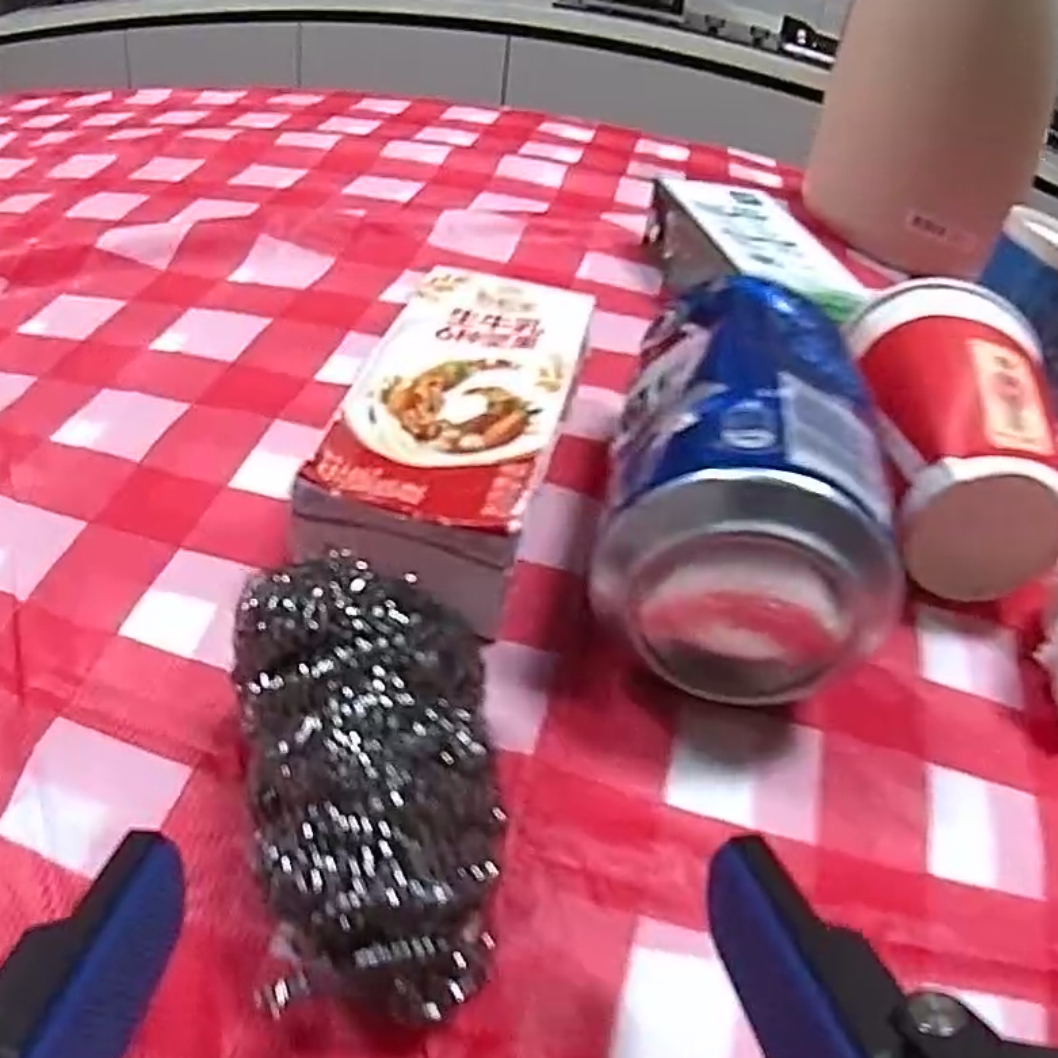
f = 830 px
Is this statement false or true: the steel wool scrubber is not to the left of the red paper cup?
False
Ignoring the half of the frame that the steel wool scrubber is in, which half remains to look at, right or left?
Right
